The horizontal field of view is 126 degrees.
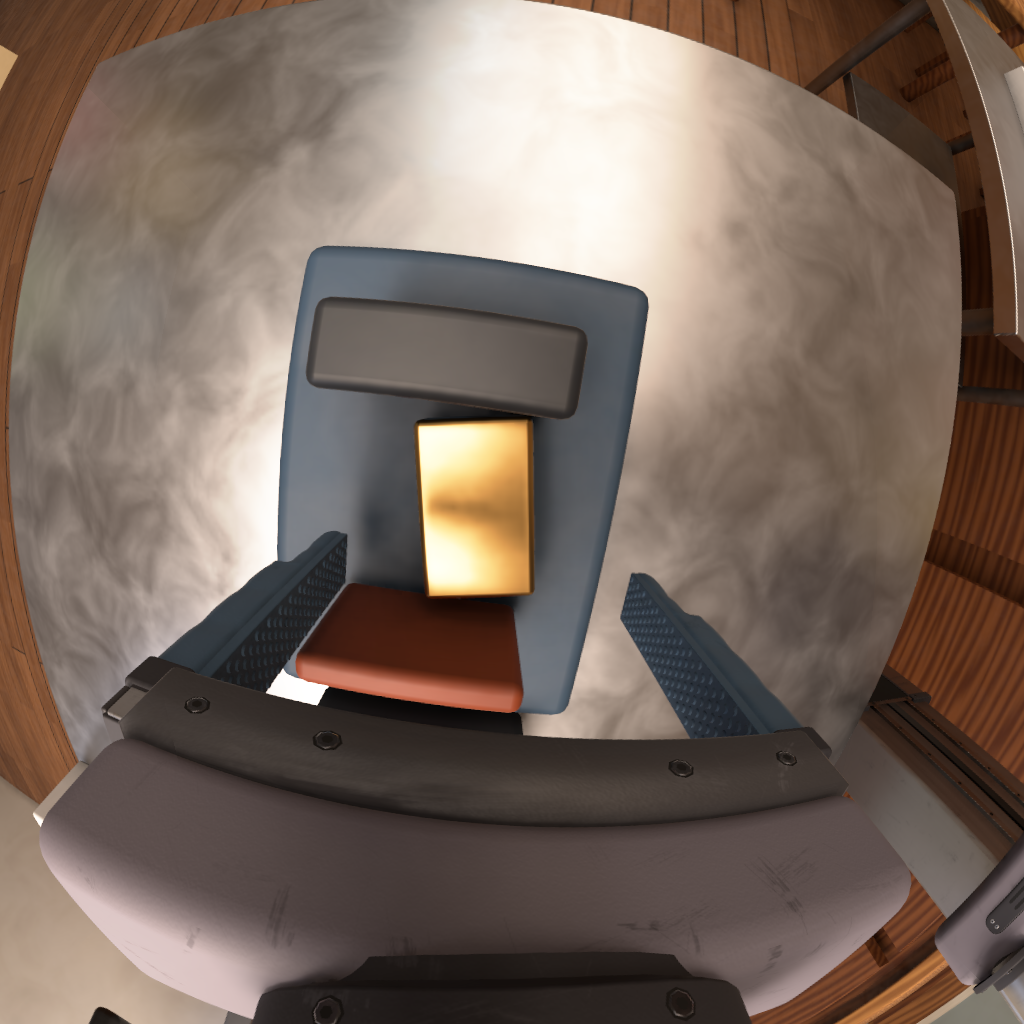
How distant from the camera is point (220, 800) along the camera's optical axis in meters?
0.044

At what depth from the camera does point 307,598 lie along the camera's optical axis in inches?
5.91

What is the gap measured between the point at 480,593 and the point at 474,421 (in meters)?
0.075

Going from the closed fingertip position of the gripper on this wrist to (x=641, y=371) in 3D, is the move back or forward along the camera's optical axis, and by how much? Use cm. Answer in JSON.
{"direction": "forward", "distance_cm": 4.0}

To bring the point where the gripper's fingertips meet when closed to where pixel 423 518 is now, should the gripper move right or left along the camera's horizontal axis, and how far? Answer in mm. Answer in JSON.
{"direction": "left", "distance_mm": 27}

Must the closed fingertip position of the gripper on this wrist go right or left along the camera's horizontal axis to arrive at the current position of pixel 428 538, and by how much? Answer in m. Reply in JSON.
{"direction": "left", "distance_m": 0.025}

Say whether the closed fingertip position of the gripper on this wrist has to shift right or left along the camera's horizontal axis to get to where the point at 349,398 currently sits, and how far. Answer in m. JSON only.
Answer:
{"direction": "left", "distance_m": 0.068}

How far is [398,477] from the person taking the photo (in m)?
0.223

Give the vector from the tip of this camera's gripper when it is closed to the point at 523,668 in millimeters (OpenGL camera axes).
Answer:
(17, -58, -45)

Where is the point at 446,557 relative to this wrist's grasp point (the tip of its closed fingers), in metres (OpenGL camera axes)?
(-0.018, 0.010, 0.006)

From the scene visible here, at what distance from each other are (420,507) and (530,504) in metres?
0.047

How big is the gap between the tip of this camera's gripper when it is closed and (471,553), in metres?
0.015

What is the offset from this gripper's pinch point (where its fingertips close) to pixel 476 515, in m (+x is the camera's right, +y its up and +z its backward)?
(-0.004, 0.029, 0.009)

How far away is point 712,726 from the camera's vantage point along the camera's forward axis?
0.382ft

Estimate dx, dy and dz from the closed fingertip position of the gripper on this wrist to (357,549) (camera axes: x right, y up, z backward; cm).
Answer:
(-6.9, 1.1, -2.5)

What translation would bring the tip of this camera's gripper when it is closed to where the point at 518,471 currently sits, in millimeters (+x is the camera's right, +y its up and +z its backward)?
(13, 47, 13)

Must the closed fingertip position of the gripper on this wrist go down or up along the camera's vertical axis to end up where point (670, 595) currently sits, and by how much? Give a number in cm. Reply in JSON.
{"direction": "down", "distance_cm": 2.3}

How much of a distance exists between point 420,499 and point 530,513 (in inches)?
1.85

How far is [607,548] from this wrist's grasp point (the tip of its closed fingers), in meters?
0.092

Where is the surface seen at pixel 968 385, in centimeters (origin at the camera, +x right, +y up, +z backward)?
(132.2, 36.6, -84.6)
